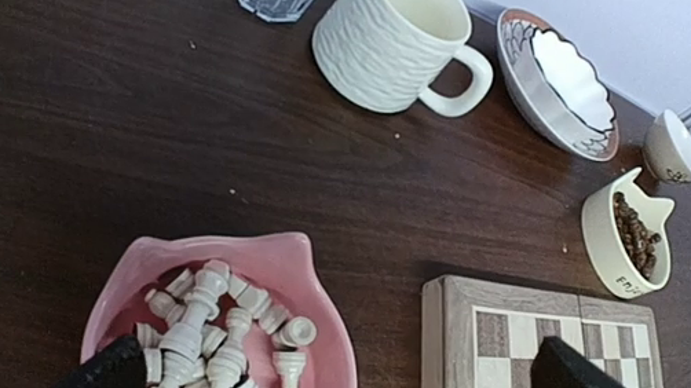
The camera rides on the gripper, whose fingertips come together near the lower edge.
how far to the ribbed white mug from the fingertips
9.4 in.

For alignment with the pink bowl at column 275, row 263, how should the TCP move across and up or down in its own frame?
1.2 in left, 2.3 in down.

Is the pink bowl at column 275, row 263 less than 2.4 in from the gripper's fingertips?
No.

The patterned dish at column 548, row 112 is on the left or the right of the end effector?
Right.

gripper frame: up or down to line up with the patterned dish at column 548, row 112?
Down.

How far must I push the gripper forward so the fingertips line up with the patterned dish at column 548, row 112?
13.2 in.

